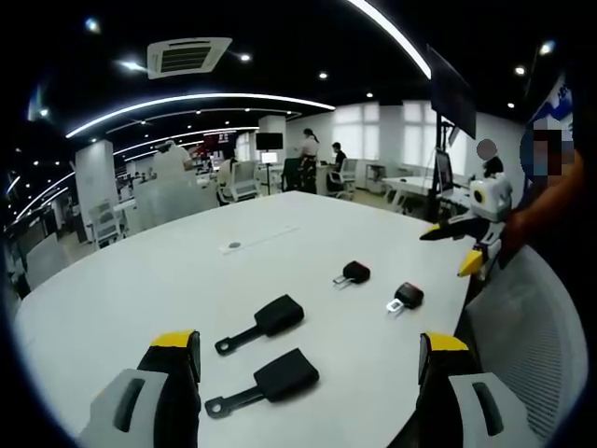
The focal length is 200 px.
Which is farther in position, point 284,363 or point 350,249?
point 350,249

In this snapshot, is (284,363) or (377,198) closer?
(284,363)

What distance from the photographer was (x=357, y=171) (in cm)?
468.7

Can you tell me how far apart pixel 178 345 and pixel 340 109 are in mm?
5989

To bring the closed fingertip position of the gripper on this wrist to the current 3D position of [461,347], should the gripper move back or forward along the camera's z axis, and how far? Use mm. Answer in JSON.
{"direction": "back", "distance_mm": 51}

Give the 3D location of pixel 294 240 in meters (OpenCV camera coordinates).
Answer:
(-0.045, 0.005, 0.623)

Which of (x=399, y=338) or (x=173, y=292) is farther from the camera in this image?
(x=173, y=292)

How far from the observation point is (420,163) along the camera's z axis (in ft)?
12.10

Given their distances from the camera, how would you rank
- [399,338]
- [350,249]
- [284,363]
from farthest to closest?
[350,249] → [399,338] → [284,363]

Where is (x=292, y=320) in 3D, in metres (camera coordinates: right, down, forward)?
(-0.026, 0.136, 0.307)

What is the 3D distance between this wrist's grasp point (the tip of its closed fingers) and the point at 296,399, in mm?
165

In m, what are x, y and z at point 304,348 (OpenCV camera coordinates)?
(-0.006, 0.168, 0.268)

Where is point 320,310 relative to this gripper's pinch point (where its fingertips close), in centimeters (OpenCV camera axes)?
(1.8, 7.2, 22.9)

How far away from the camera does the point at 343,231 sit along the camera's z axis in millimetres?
675

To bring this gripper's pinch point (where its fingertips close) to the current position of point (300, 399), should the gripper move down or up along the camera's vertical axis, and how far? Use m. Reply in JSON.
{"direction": "down", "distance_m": 0.146}

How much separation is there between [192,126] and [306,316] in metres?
7.02

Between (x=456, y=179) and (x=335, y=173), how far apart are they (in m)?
2.61

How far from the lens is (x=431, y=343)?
77 mm

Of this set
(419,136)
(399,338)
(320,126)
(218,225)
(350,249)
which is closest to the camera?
(399,338)

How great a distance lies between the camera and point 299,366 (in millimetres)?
212

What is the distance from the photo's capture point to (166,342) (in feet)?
0.23

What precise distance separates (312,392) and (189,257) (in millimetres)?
515

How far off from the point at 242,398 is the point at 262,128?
6.71 meters

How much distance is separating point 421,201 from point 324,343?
2.62m

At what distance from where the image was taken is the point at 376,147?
4.38 m

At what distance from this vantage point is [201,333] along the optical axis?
28.1 centimetres

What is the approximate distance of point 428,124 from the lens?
3.21 meters
